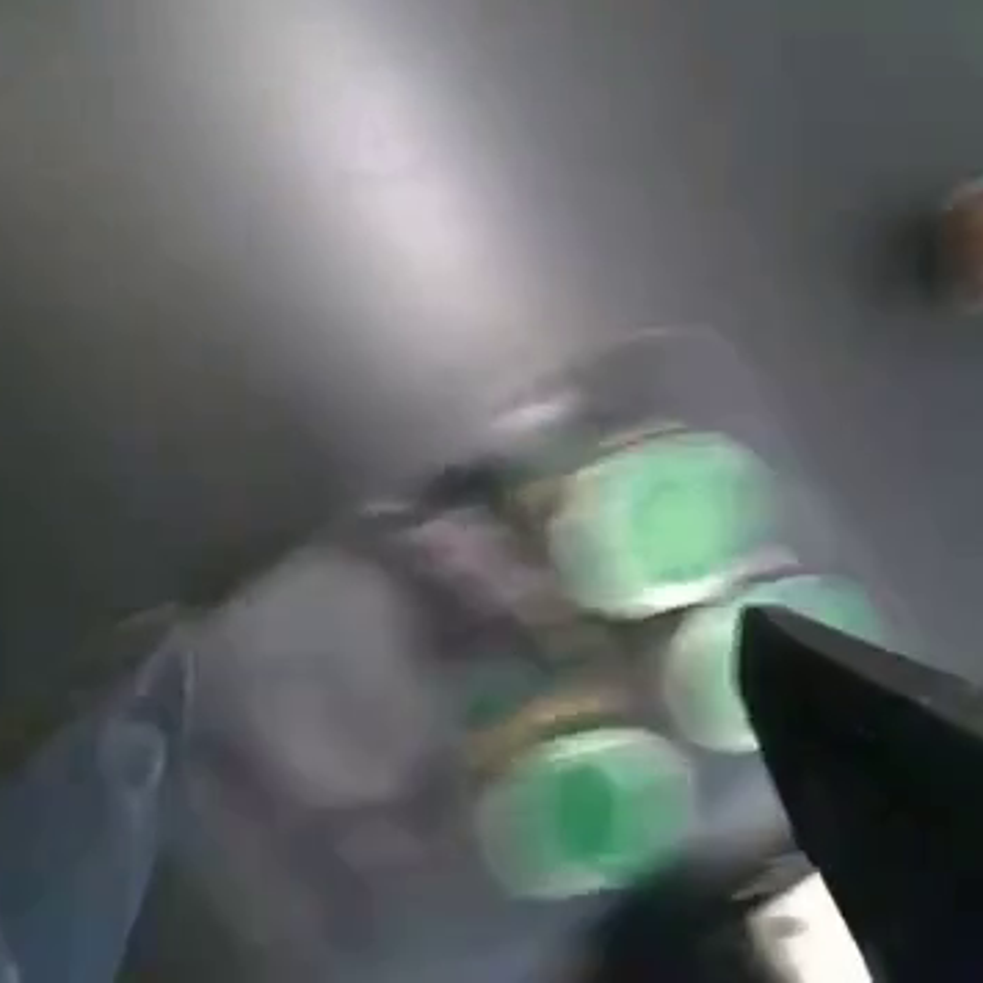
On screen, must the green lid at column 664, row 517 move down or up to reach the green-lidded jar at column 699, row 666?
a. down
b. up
a
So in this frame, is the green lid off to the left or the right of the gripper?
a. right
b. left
a
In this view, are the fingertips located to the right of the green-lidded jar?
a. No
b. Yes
a
